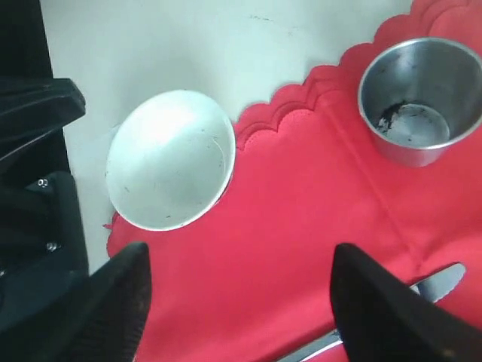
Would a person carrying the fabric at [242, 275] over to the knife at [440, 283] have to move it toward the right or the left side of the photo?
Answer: right
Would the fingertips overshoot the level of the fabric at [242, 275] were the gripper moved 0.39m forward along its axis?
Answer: yes
